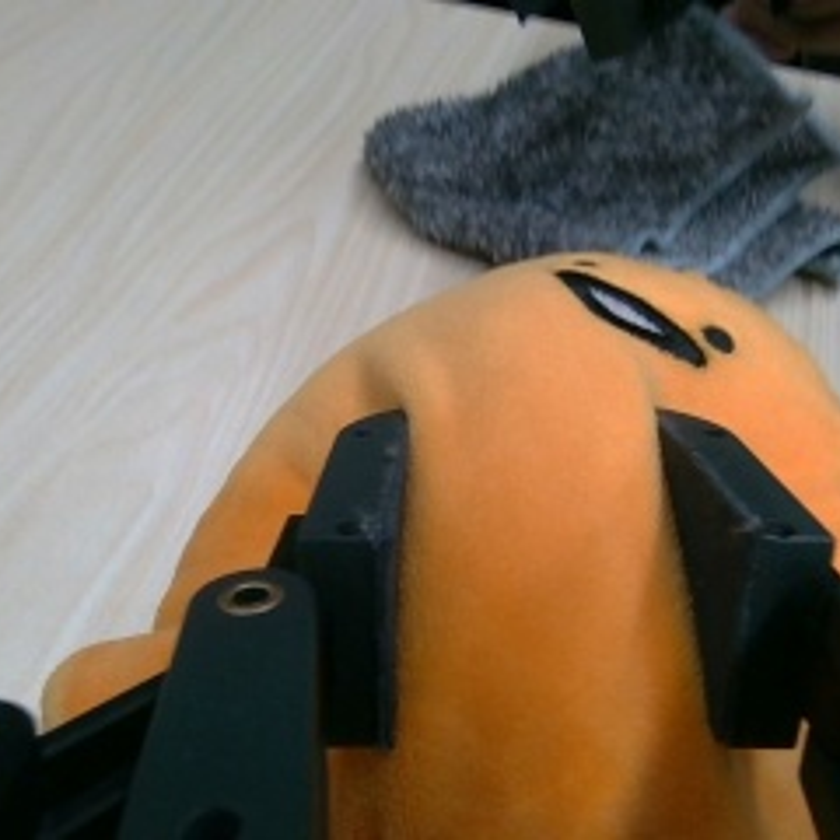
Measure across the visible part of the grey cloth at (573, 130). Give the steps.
True size ≈ 16.4 cm
Endpoints: (409, 108), (836, 167)
Apparent size = √((836 − 409)² + (167 − 108)²) = 431 px
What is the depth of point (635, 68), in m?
0.251
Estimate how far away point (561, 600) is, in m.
0.089
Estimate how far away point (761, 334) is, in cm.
15.0
